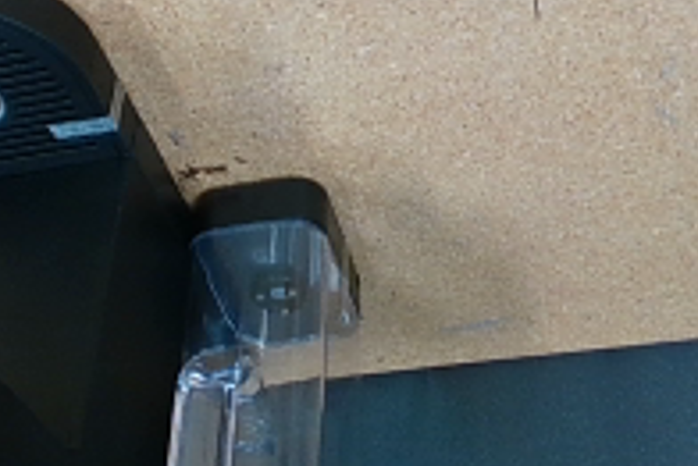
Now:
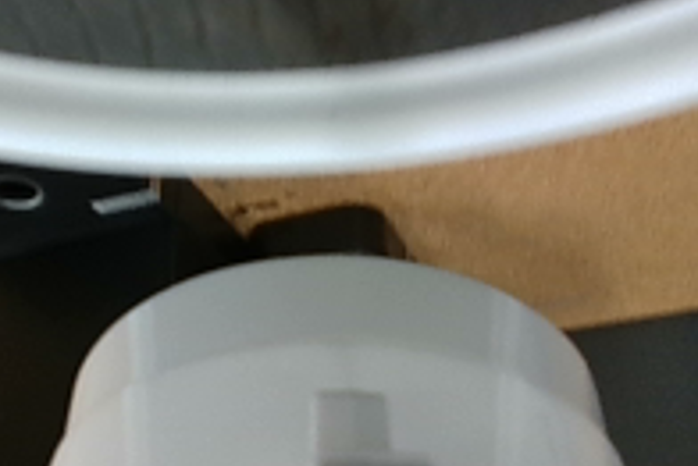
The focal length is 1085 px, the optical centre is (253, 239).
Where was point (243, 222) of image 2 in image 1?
[191, 187]
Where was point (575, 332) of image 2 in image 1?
[496, 365]
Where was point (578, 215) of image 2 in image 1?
[510, 218]
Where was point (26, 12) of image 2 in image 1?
out of view
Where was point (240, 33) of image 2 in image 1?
out of view
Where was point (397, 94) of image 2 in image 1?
out of view
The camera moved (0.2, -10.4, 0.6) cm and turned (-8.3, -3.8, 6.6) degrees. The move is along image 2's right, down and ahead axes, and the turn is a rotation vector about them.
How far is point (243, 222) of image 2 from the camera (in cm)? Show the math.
In image 1: (191, 187)
Lens distortion: small
Corrected for the turn = (191, 187) rotated by (8.3, 3.8, -6.6) degrees = (248, 31)
Parallax in y = 31 - 222 = -191 px
Pixels from centre = 31 - 239 = -208 px
Depth = (focal length * move down - pixels from centre * move ahead) / parallax = (1085 * (-10.4) - (-208) * 0.6) / (-191) = (-11284 - (-124.8)) / (-191) = -11159.2 / (-191) = 58.4 cm
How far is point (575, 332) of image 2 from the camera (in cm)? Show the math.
In image 1: (496, 365)
Lens distortion: small
Corrected for the turn = (496, 365) rotated by (8.3, 3.8, -6.6) degrees = (576, 175)
Parallax in y = 175 - 332 = -157 px
Pixels from centre = 175 - 239 = -64 px
Depth = (focal length * move down - pixels from centre * move ahead) / parallax = (1085 * (-10.4) - (-64) * 0.6) / (-157) = (-11284 - (-38.4)) / (-157) = -11245.6 / (-157) = 71.6 cm
